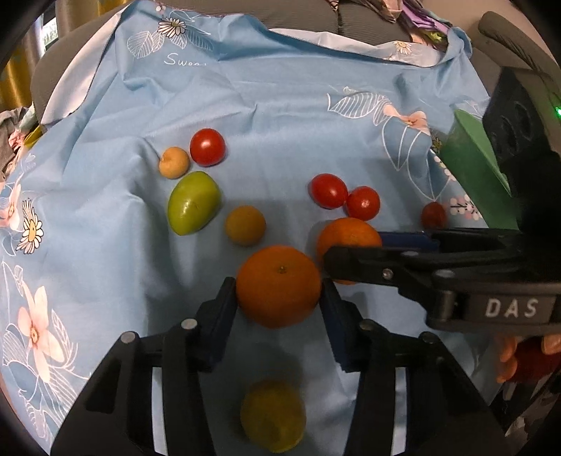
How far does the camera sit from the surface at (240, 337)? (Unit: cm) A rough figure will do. 11 cm
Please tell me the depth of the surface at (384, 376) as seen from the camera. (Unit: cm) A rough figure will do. 5 cm
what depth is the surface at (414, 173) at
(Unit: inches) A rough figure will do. 8 in
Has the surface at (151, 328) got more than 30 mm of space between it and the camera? yes
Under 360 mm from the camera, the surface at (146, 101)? yes
